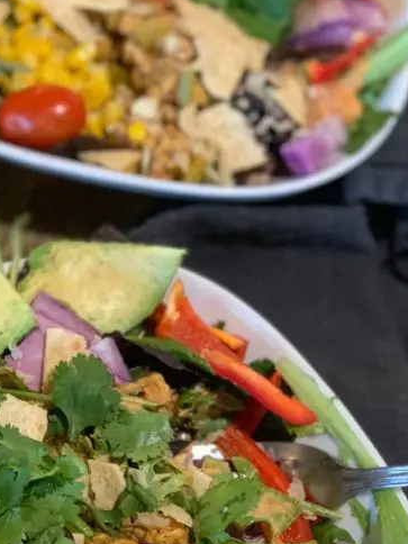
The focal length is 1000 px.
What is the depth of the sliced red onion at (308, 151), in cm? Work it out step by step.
Opposite edges: (281, 159), (346, 130)
Physical size ≈ 3.1 cm
Size in the image = √((346 - 281)² + (159 - 130)²) = 71 px
Depth = focal length · physical size / size in the image = 1000 · 3.1 / 71 = 43.7 cm
